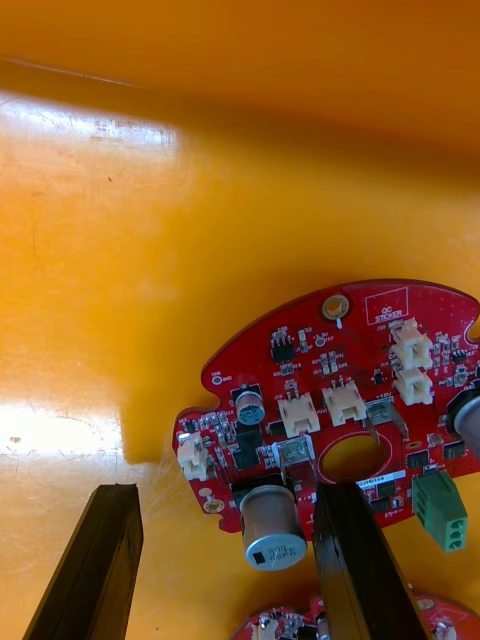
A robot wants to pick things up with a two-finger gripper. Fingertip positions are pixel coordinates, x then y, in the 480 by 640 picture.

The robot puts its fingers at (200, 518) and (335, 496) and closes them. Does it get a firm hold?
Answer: Yes

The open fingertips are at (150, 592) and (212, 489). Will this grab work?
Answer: No

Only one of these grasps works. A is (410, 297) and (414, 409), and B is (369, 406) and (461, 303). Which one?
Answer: A

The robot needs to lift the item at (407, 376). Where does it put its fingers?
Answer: [[400, 276], [410, 426]]

